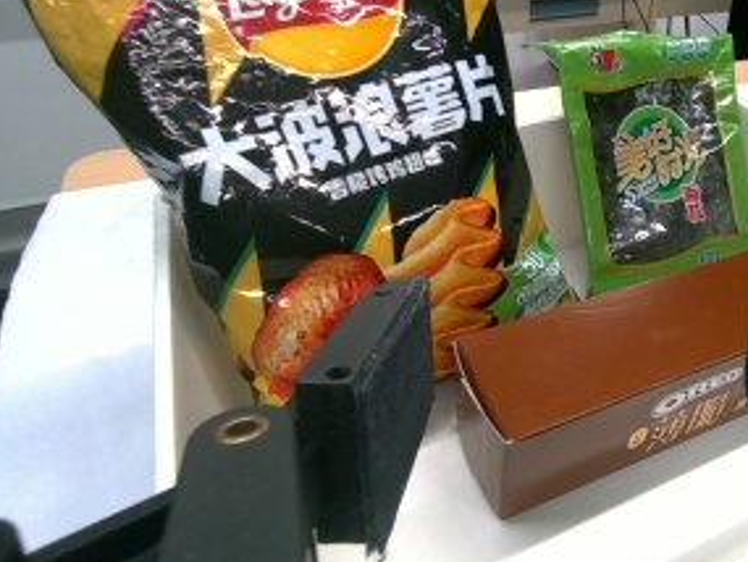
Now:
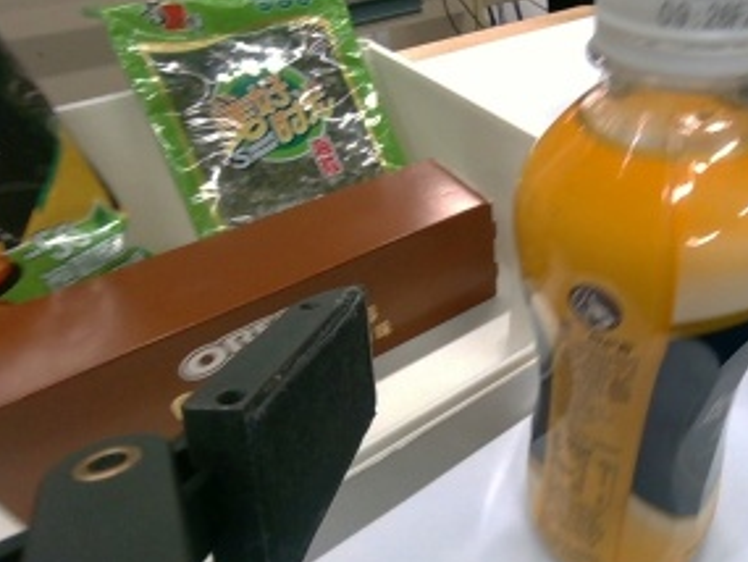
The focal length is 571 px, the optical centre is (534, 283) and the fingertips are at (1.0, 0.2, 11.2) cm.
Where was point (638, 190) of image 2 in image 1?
out of view
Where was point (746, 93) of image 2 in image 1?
out of view
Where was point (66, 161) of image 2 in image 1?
[533, 189]
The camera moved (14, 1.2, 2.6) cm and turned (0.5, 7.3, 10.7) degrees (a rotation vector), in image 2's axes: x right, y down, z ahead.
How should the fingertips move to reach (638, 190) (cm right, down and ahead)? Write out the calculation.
In image 1: out of view, so can't triangulate
Depth by eye ≈ 9.3 cm
Right of the camera = (x − centre x) × depth ÷ focal length = (638 − 534) × 9.3 ÷ 571 = 1.7 cm
Down from the camera = (y − centre y) × depth ÷ focal length = (190 − 283) × 9.3 ÷ 571 = -1.5 cm
Offset = (right, down, depth) − fingertips = (1.7, -1.5, 9.3) − (1.0, 0.2, 11.2) = (0.7, -1.7, -1.9) cm
If I closed now, would that point be between the fingertips? no
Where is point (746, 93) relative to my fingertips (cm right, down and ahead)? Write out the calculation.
In image 1: out of view, so can't triangulate
Depth by eye ≈ 9.3 cm
Right of the camera = (x − centre x) × depth ÷ focal length = (746 − 534) × 9.3 ÷ 571 = 3.5 cm
Down from the camera = (y − centre y) × depth ÷ focal length = (93 − 283) × 9.3 ÷ 571 = -3.1 cm
Offset = (right, down, depth) − fingertips = (3.5, -3.1, 9.3) − (1.0, 0.2, 11.2) = (2.5, -3.3, -1.9) cm
If I closed now, would that point be between the fingertips? no
